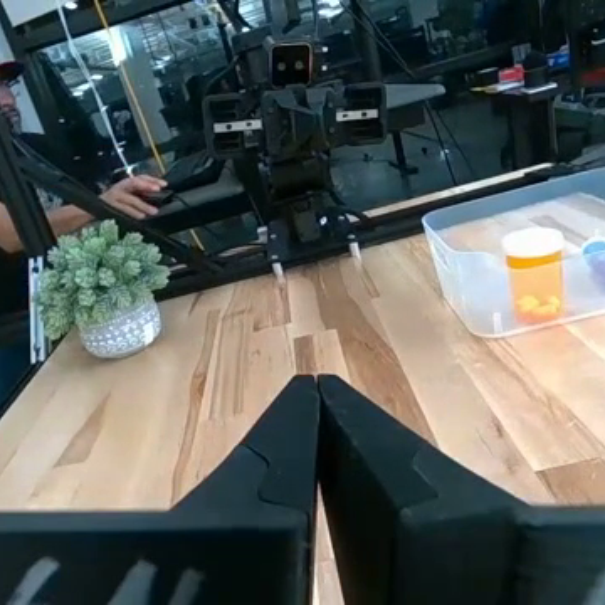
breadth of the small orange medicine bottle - 3.9 cm.
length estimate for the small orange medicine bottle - 7.7 cm.
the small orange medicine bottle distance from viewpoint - 42.3 cm.
